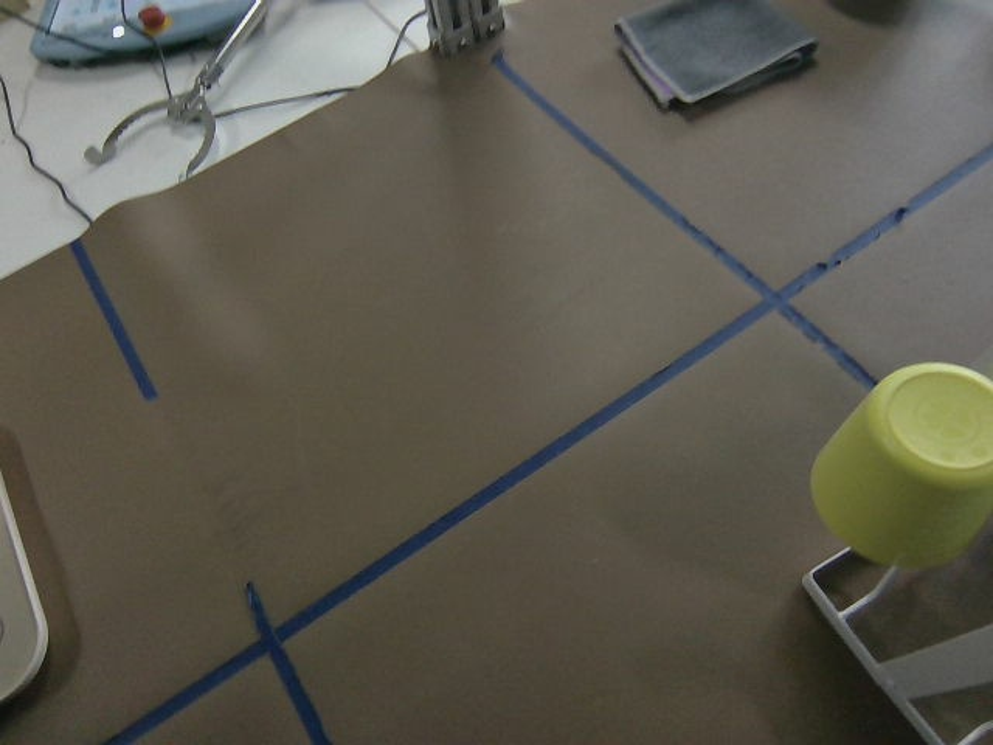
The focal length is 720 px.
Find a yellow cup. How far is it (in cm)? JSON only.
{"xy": [902, 480], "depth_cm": 28.8}
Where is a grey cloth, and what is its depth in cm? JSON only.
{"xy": [694, 50], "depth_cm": 61.9}
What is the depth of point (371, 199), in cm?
59.1
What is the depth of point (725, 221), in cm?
54.0
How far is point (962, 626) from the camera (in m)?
0.389
